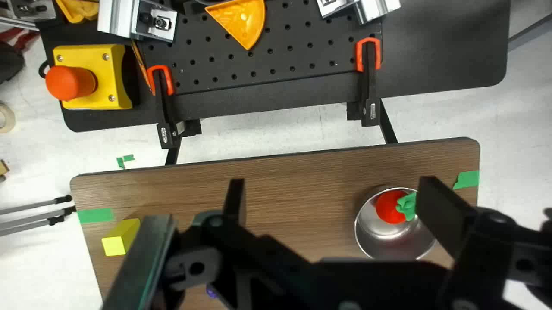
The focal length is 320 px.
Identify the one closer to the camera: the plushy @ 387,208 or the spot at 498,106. The plushy @ 387,208
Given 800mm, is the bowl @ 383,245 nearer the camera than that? Yes
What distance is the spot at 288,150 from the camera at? 1194mm
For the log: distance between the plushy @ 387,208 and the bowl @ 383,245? 86mm
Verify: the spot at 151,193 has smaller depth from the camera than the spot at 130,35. No
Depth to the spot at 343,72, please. 411mm
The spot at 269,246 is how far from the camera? 93mm
